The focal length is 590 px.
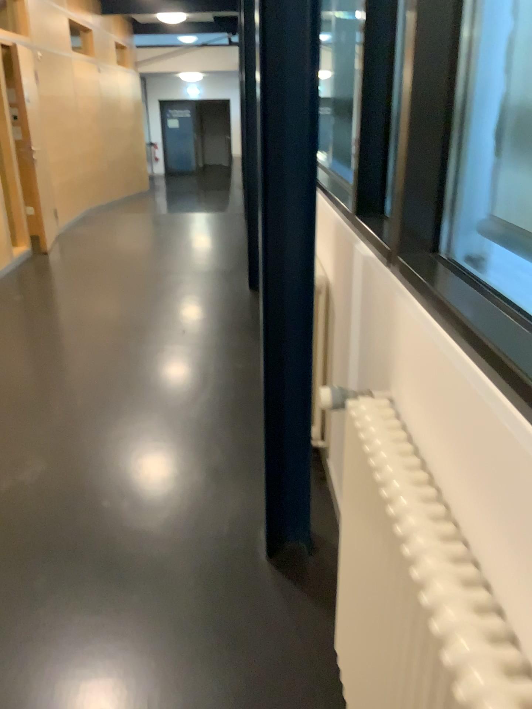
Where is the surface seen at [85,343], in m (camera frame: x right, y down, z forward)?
(-1.19, -0.02, 3.95)

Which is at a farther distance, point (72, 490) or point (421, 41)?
point (72, 490)

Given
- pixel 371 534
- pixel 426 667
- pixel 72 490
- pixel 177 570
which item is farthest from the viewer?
pixel 72 490

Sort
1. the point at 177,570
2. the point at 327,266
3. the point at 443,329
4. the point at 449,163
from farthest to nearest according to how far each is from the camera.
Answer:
1. the point at 177,570
2. the point at 327,266
3. the point at 449,163
4. the point at 443,329

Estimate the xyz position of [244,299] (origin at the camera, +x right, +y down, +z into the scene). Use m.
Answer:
(-0.17, -0.37, 4.66)

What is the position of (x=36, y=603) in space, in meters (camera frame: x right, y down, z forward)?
(-0.73, 0.82, 1.89)

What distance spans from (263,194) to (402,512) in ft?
3.42

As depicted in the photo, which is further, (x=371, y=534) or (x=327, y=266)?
(x=327, y=266)

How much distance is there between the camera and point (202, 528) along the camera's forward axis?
220 centimetres

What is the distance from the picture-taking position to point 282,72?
152cm

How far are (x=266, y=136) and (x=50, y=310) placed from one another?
11.3 ft

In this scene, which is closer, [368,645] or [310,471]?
[368,645]

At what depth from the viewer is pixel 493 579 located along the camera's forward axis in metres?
0.82

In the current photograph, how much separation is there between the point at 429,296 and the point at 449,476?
353mm

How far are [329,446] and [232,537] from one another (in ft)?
1.59

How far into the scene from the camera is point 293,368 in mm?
1805

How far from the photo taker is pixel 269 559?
2057 mm

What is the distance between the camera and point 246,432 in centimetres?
285

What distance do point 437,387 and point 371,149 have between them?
3.35 ft

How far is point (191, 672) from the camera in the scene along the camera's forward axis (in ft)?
5.39

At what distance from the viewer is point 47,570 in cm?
203

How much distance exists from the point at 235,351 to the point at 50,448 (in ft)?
4.50

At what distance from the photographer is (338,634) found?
1.42 meters
